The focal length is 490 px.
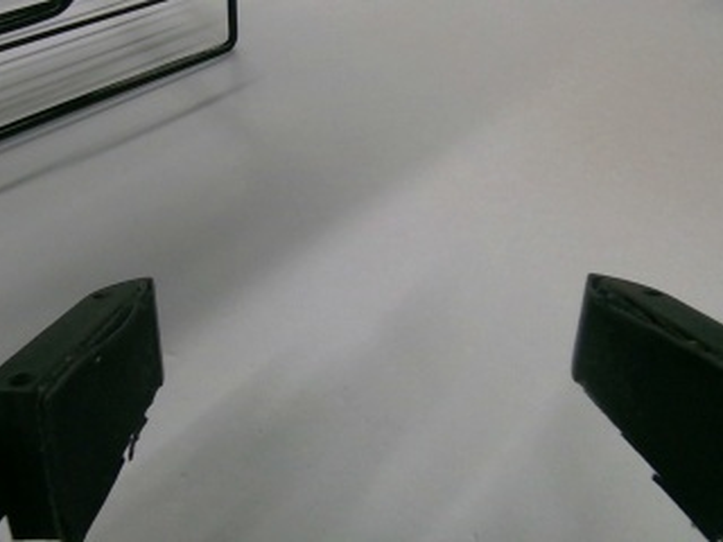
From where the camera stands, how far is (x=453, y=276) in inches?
6.50

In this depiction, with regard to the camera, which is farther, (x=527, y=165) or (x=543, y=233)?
(x=527, y=165)

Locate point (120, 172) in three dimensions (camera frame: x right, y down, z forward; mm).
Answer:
(-89, -36, 173)

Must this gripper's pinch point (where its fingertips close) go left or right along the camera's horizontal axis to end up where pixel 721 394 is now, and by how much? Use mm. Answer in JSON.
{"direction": "right", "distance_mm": 48}

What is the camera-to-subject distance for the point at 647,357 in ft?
0.259

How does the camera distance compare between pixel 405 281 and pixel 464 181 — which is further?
pixel 464 181

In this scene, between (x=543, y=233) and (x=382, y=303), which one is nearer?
(x=382, y=303)

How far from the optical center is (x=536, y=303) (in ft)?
0.536

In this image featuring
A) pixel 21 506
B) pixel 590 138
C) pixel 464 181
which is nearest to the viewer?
pixel 21 506

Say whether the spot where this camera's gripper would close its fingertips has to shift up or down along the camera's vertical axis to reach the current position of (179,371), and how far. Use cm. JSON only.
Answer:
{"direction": "down", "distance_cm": 2.1}

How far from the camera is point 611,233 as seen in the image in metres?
0.186

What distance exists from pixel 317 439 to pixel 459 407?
0.041 meters

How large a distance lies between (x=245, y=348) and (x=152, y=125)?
0.107 metres

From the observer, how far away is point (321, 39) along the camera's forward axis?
238mm

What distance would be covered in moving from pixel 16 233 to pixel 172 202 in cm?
5.2

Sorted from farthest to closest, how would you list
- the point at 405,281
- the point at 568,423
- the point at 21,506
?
the point at 405,281, the point at 568,423, the point at 21,506

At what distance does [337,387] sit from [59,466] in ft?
0.280

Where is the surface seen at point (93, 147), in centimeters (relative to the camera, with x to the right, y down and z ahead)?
(-10.3, -4.7, 17.9)

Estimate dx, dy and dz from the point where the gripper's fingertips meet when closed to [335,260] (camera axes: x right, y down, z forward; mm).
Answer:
(-8, -11, 49)

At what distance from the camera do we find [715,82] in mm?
255

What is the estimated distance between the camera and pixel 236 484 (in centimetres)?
11.9

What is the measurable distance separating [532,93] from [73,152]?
198 millimetres

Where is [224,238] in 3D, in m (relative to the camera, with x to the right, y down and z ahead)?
(-0.046, -0.011, 0.162)

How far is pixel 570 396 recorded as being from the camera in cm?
14.6

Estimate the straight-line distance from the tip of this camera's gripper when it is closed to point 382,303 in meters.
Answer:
0.043

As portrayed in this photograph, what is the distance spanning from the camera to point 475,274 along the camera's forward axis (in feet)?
0.549

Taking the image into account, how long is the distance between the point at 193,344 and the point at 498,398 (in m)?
0.089
